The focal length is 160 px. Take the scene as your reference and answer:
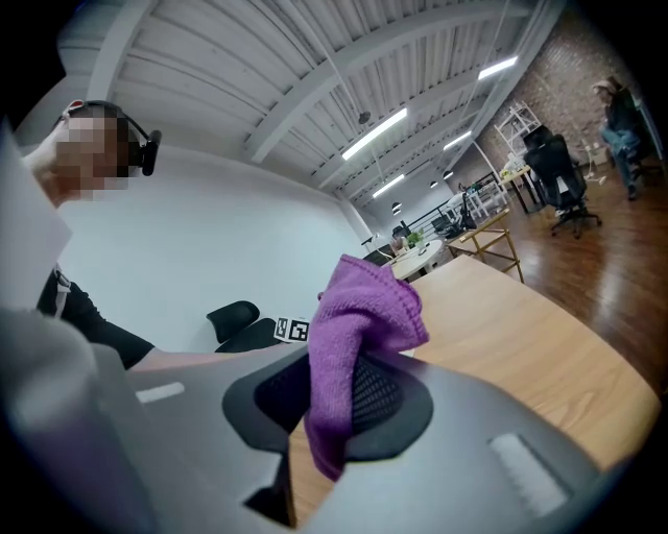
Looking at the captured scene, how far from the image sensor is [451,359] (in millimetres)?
305

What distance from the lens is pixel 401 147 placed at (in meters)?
3.373

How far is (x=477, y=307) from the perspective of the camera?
1.272ft

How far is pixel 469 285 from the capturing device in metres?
0.511

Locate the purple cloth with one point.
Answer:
(365, 312)

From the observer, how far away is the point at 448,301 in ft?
1.709

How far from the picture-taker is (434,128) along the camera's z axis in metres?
2.884

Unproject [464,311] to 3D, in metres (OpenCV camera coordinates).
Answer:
(0.425, 0.159, 0.415)

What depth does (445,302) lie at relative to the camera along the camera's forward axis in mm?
530

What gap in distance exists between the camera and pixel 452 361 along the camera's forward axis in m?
0.297

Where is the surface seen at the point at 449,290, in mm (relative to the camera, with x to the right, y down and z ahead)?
(490, 119, 581)
